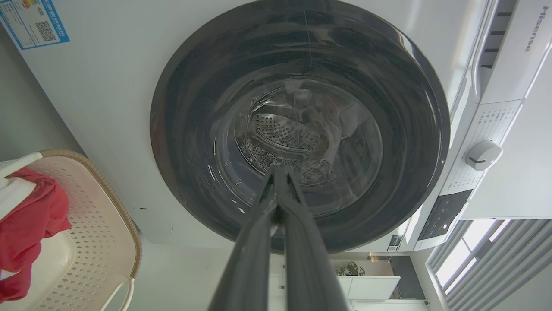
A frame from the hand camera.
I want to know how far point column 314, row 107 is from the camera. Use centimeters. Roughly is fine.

About 38 cm

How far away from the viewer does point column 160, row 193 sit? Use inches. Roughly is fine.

About 20 in

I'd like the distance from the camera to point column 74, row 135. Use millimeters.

About 426 mm

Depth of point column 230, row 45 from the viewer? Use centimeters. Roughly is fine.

About 30 cm

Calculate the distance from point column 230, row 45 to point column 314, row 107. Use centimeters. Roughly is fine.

About 17 cm

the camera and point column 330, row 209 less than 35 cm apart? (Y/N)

N

